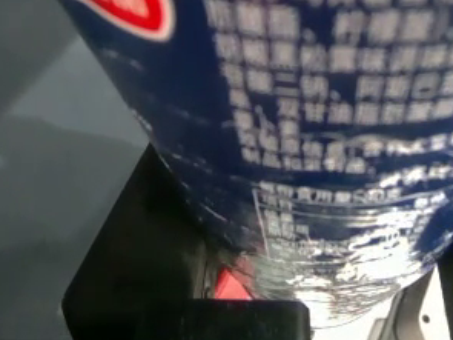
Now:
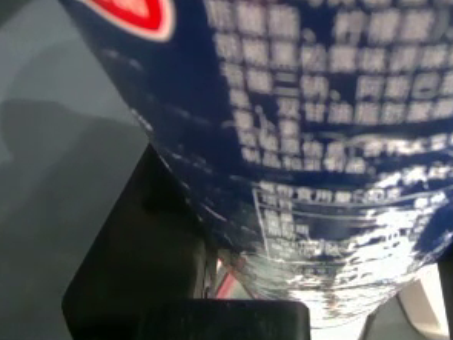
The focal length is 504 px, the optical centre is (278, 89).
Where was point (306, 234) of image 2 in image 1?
on the gripper
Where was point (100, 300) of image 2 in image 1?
on the gripper
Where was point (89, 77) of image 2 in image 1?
[87, 160]
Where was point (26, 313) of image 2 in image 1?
out of view
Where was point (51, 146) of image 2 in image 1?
[53, 238]
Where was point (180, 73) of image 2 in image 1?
on the gripper
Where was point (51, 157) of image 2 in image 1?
[53, 250]
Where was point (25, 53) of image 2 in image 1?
[22, 140]
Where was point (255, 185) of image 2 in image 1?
on the gripper
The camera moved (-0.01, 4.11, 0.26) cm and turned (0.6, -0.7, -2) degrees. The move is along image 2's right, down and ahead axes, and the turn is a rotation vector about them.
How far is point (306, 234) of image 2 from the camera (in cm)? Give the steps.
Match in image 1: it moves with the camera, so can't triangulate
Depth ~ 6.8 cm
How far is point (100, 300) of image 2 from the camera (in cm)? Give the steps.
Match in image 1: it moves with the camera, so can't triangulate
Depth ~ 7.2 cm
